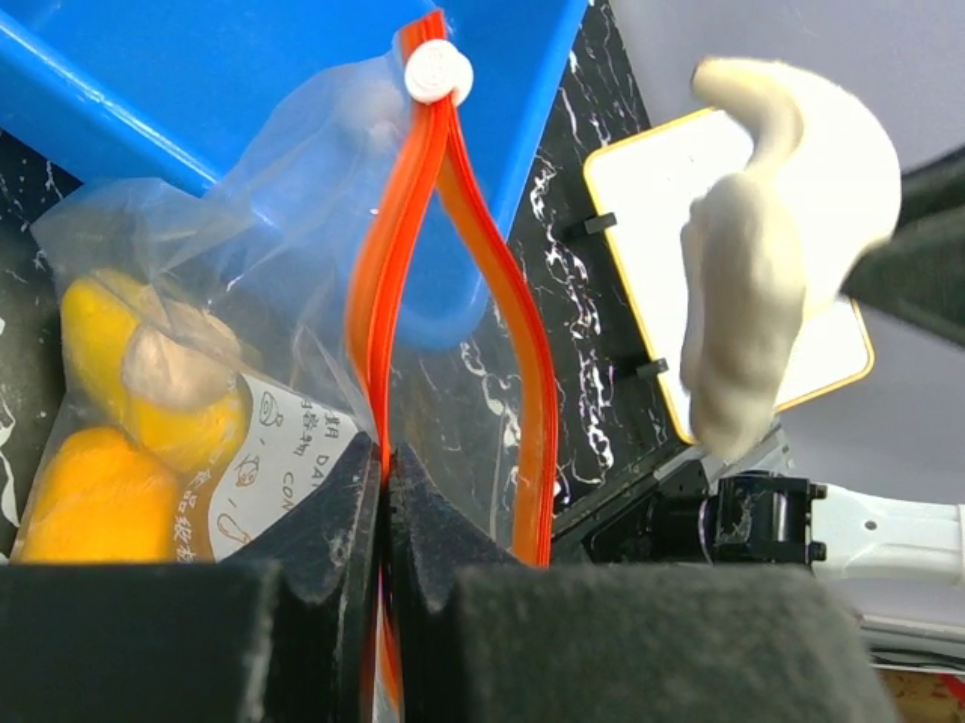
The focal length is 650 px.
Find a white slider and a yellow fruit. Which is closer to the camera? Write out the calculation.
White slider: pixel (894, 538), depth: about 45.4 cm
Yellow fruit: pixel (104, 497), depth: about 27.8 cm
Depths: 27.8 < 45.4
Closer: yellow fruit
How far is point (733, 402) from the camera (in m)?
0.136
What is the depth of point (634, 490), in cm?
60.8
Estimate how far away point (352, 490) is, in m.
0.107
